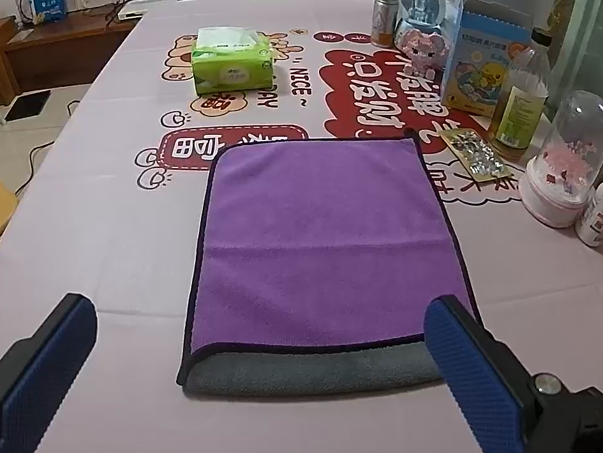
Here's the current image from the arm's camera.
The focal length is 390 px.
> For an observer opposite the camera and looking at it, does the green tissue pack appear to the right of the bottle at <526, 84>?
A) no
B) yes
B)
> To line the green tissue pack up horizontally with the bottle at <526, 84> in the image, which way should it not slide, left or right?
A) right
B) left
B)
